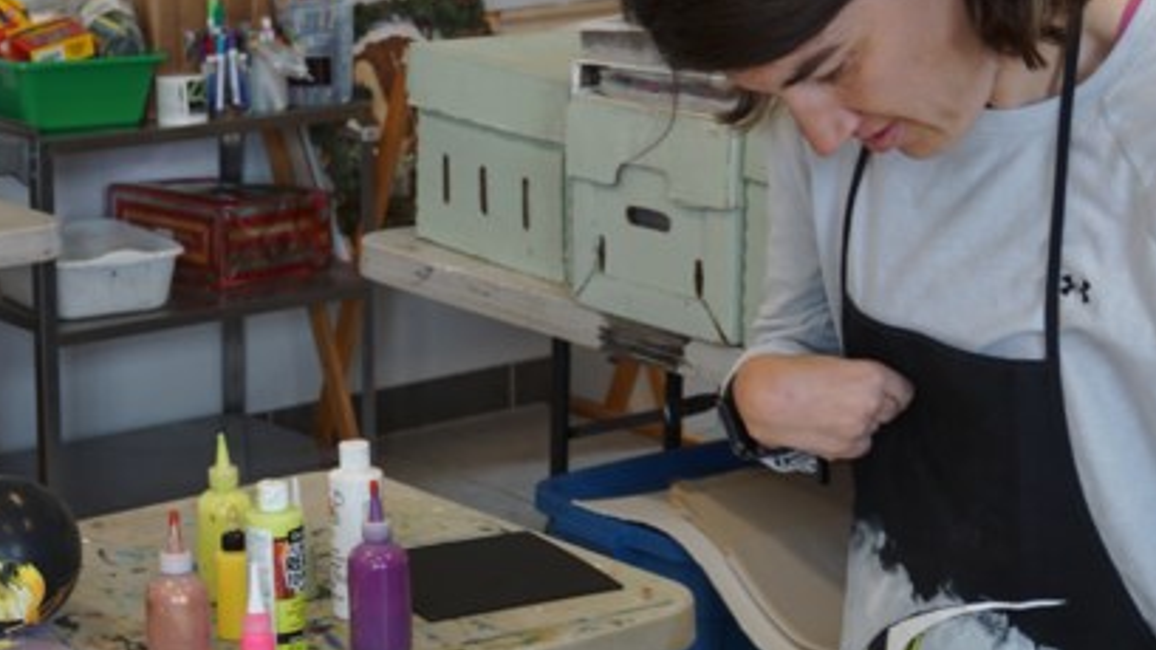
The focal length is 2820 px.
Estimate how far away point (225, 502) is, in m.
2.475
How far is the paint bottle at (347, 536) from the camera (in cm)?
250.3
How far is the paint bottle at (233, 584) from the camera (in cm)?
243.8
